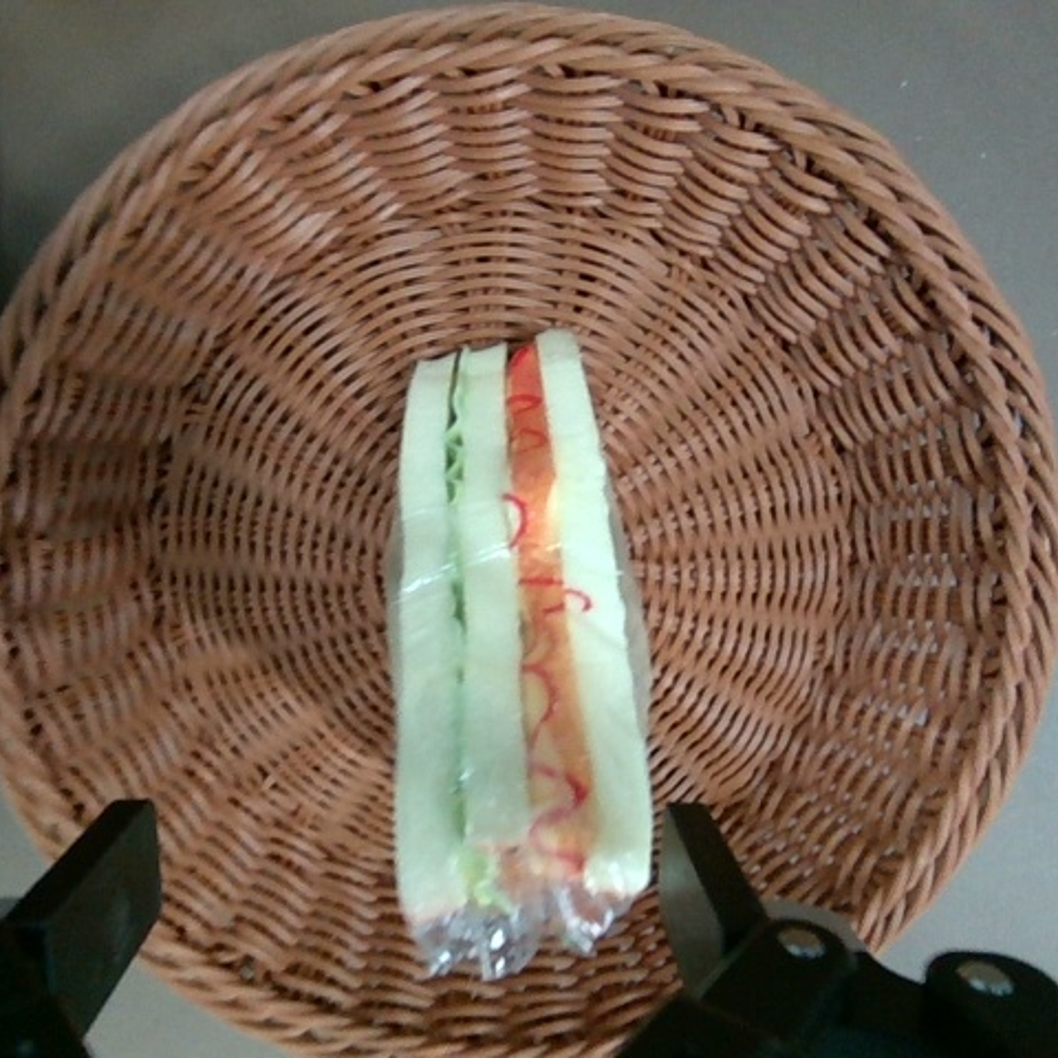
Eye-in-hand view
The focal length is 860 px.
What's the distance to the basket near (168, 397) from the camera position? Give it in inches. Around 10.1 in.
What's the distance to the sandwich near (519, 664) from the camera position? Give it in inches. Around 7.1 in.
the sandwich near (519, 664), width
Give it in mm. My estimate is 55 mm.
